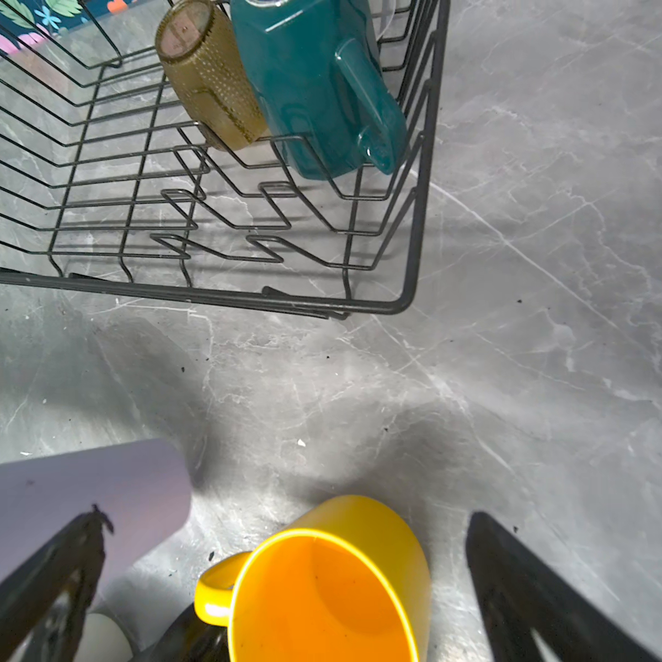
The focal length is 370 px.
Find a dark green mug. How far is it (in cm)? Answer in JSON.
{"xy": [304, 42], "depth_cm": 18.8}
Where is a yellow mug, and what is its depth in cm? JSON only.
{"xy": [326, 594], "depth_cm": 23.1}
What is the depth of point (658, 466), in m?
0.191
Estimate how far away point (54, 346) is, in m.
0.401
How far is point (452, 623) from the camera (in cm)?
21.1
